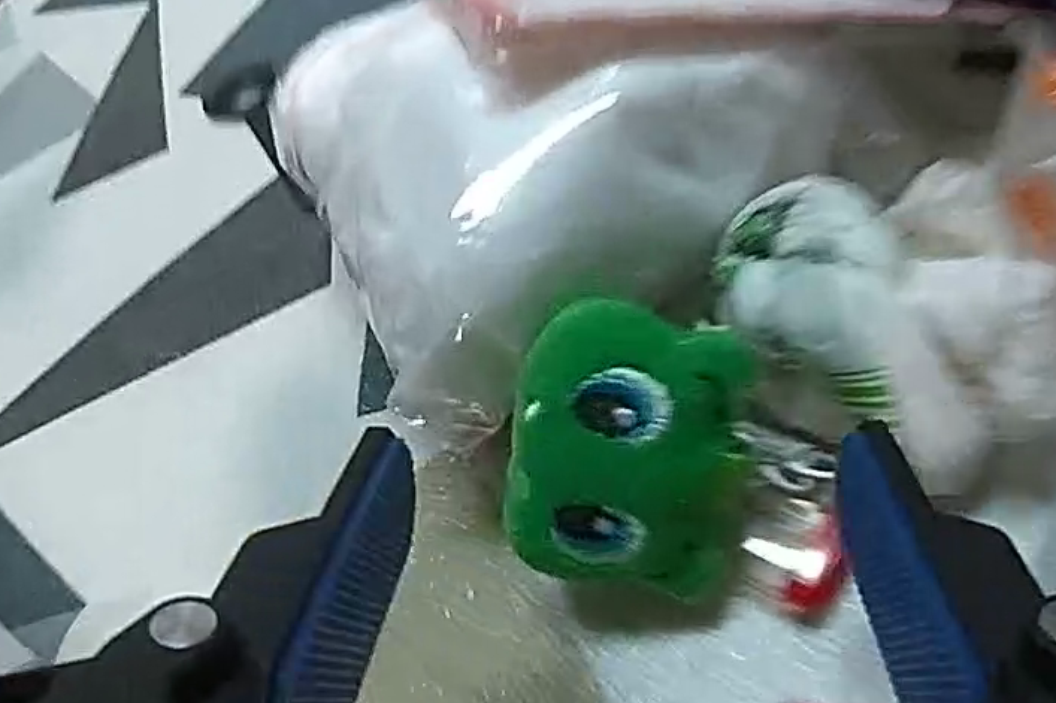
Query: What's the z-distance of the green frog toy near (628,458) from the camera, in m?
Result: About 0.137 meters
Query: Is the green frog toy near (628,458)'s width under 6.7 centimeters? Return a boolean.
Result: True
